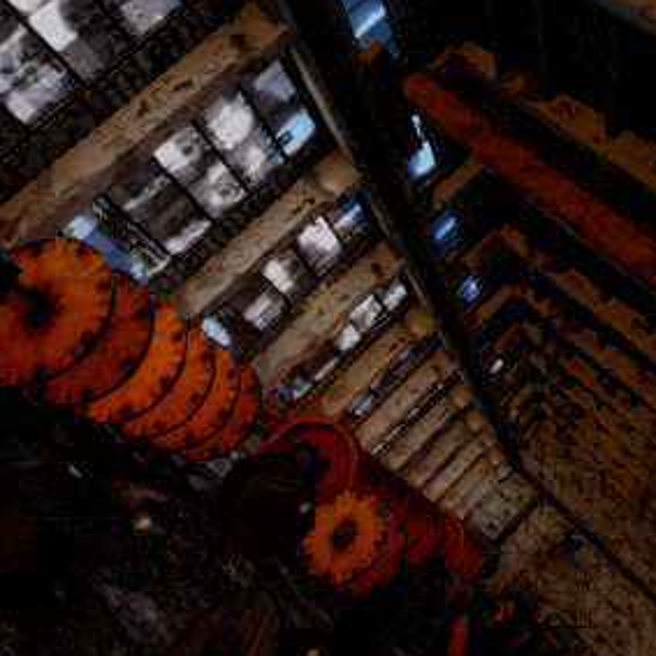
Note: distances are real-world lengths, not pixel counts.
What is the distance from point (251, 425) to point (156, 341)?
276 centimetres

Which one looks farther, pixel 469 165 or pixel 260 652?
pixel 469 165

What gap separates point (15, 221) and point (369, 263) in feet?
32.7

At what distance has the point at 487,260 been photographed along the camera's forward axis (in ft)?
85.5

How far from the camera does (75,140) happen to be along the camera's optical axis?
12522mm

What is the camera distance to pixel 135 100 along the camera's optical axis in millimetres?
12571

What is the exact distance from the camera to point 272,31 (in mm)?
12244

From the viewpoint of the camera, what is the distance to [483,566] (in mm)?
42230

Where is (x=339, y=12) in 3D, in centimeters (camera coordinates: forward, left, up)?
(1264, -25, 549)

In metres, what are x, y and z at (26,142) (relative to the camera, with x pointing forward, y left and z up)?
(12.06, 4.49, 2.89)

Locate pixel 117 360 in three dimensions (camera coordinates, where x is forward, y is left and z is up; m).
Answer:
(10.18, 2.62, -0.38)

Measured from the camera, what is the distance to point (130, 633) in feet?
26.3

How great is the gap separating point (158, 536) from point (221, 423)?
2.88 metres

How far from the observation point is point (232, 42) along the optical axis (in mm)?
12411

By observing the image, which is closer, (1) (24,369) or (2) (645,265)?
(1) (24,369)

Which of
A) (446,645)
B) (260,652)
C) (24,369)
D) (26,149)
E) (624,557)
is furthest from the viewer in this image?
(624,557)

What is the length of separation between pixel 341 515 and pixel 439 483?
1000 inches

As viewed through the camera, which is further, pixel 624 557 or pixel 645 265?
pixel 624 557

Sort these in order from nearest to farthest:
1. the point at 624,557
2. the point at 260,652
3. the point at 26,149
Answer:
the point at 260,652 < the point at 26,149 < the point at 624,557

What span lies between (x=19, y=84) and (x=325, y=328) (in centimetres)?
3241

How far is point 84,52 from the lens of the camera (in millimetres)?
33514

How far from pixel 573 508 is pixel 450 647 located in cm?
2991

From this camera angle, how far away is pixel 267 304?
55003 mm
